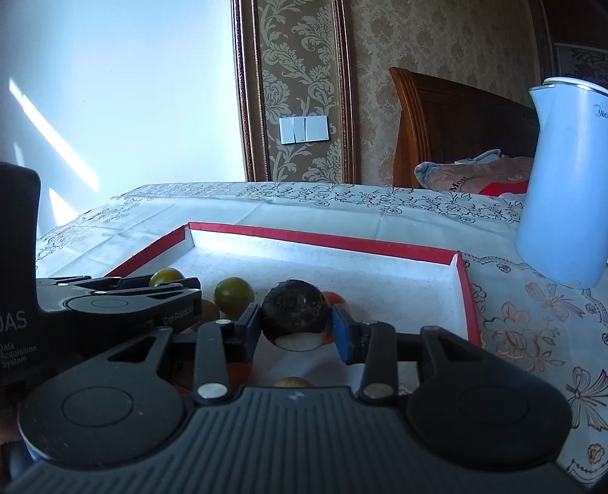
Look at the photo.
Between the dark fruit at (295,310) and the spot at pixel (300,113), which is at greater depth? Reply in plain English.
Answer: When the dark fruit at (295,310) and the spot at pixel (300,113) are compared by camera distance, the farther is the spot at pixel (300,113).
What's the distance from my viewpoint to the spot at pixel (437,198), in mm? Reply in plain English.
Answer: The camera sees the spot at pixel (437,198) at a depth of 473 millimeters.
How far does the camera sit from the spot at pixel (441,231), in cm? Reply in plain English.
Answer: In this image, the depth of the spot at pixel (441,231) is roughly 35.1 centimeters.
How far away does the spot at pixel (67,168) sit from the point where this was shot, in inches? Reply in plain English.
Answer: The distance between the lens and the spot at pixel (67,168) is 28.1 inches.
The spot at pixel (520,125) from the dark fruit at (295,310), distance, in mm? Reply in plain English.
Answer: Measured in 3D, the distance from the spot at pixel (520,125) to the dark fruit at (295,310) is 2111 millimeters.
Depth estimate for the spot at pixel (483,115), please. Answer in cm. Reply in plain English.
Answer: The spot at pixel (483,115) appears at a camera distance of 116.4 centimeters.
